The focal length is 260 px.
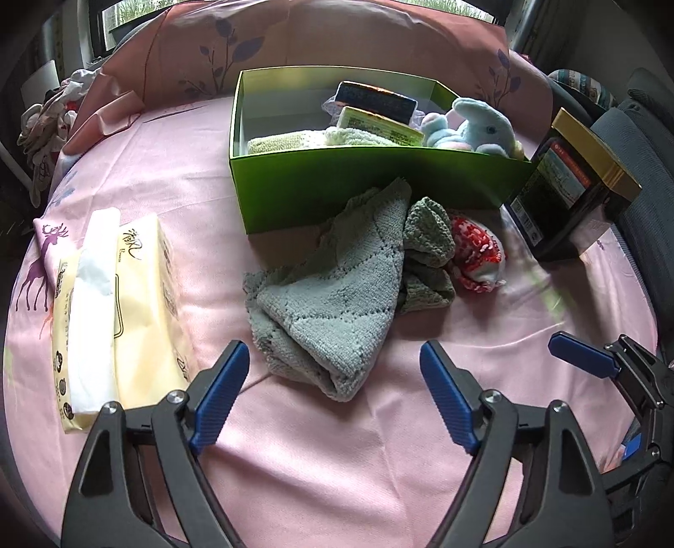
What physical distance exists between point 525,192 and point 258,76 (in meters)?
0.329

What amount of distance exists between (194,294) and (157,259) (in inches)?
1.74

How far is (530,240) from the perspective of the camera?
0.223 meters

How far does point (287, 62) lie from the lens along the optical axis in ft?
1.101

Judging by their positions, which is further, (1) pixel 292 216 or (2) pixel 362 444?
(1) pixel 292 216

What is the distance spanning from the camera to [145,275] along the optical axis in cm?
10.9

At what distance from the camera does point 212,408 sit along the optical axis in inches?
2.93

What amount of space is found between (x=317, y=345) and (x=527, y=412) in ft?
0.314

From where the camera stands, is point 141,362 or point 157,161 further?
point 157,161

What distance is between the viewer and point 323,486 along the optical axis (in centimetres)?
10.5

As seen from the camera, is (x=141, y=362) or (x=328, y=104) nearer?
(x=141, y=362)

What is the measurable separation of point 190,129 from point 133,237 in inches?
9.00

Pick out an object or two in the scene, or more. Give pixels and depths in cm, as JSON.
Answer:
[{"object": "pale towel", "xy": [291, 141], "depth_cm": 19.9}, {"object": "blue plush toy", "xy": [485, 127], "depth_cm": 17.8}, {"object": "yellow tissue pack", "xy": [118, 304], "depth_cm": 9.3}, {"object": "green box", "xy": [379, 181], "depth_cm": 17.4}, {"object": "grey-green knitted cloth", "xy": [337, 295], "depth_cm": 14.2}, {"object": "red-and-white sock", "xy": [476, 253], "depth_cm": 16.4}]

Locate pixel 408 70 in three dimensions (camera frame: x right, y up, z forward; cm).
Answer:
(13.8, 40.2, 37.4)

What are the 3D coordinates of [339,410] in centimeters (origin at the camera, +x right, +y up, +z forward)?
(0.1, -7.5, 13.1)

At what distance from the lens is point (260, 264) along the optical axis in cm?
17.7

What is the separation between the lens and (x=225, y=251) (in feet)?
0.584

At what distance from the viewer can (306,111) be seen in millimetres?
287
